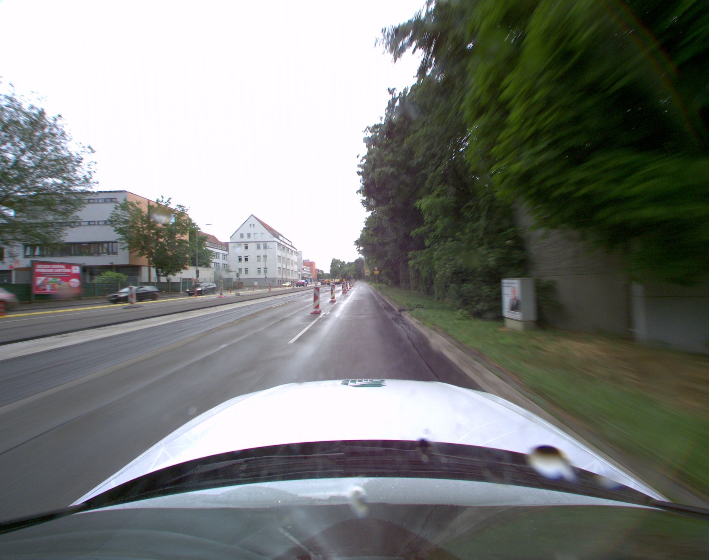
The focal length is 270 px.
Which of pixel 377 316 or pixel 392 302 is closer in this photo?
pixel 377 316

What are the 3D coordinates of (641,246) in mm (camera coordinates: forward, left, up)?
(4367, -4644, 524)

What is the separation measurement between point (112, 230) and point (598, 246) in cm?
5057

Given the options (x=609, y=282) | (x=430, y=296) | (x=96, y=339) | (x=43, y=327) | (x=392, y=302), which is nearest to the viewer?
(x=609, y=282)

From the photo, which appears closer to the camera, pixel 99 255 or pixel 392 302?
pixel 392 302

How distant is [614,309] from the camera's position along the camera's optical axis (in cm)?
631

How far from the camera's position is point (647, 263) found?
3.93 meters

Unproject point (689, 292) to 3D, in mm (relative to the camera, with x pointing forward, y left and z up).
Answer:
(5297, -6589, -282)

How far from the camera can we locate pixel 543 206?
5.13m

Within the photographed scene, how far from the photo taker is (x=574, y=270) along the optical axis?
6.93m

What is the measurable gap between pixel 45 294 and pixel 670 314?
36.9m

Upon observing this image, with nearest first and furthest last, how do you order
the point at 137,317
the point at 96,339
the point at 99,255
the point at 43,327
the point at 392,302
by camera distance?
the point at 96,339
the point at 43,327
the point at 137,317
the point at 392,302
the point at 99,255

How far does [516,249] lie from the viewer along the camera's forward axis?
8.40 m

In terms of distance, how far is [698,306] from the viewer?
5.25 m

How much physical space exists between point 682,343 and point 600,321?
133 cm

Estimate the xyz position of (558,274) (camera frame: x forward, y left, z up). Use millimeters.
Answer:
(7278, -5463, 112)

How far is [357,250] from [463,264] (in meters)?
26.5

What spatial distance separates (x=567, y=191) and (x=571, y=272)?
353cm

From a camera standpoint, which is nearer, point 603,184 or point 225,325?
point 603,184

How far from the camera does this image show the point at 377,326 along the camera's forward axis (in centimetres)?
862

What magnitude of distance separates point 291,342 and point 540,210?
240 inches

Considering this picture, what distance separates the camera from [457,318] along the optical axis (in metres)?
8.49

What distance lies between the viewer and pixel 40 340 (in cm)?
746
